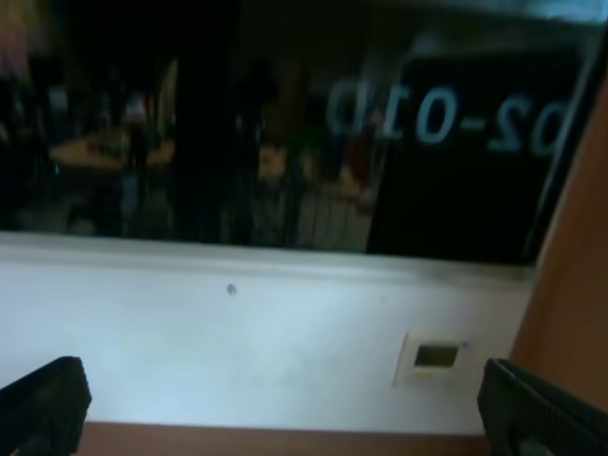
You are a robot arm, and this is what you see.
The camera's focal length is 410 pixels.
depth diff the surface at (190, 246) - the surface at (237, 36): 11cm.
